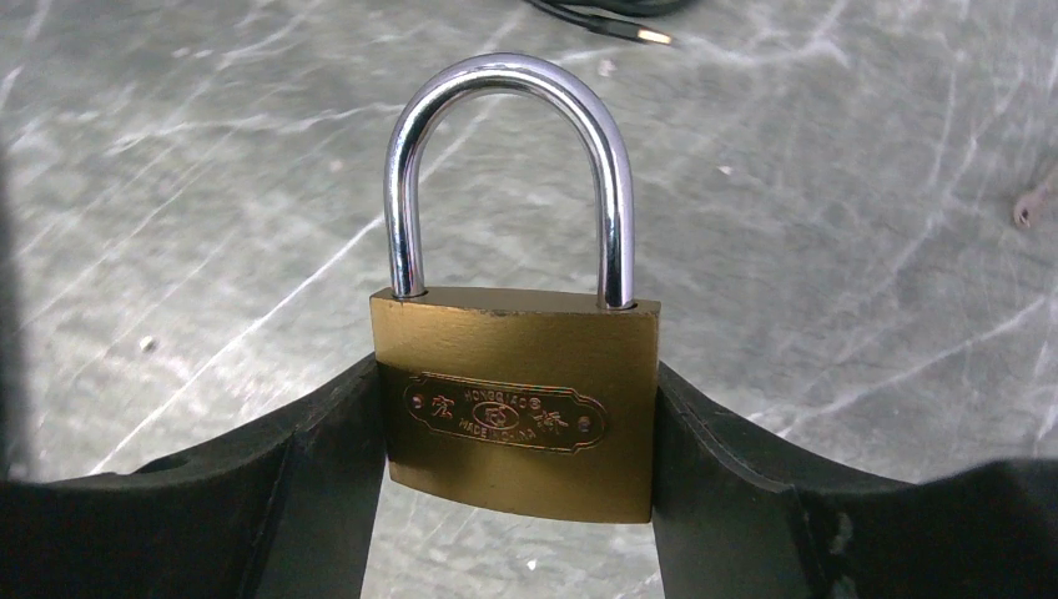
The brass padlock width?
I'd say 55 mm.

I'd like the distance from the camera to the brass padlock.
Its depth is about 114 mm.

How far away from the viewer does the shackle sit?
112 mm from the camera.

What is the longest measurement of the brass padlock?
Somewhere around 99 mm.

